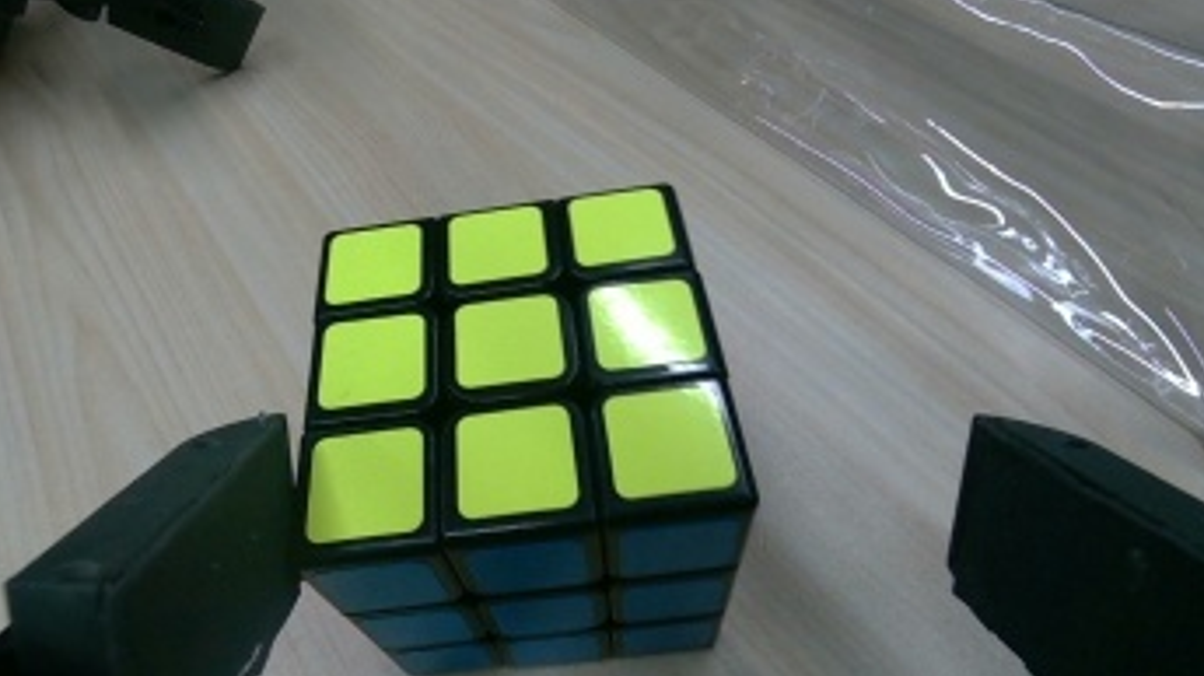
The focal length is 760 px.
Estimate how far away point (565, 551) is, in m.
0.08
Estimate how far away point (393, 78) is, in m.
0.24
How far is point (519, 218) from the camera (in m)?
0.10
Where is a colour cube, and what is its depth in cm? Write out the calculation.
Position in the image: (526, 471)
Edge pixels: (301, 459), (732, 411)
Span in pixels = √((732 - 301)² + (459 - 411)²) = 434 px
True span ≈ 4.9 cm
Distance = focal length · true span / span in pixels = 760 · 4.9 / 434 = 8.6 cm
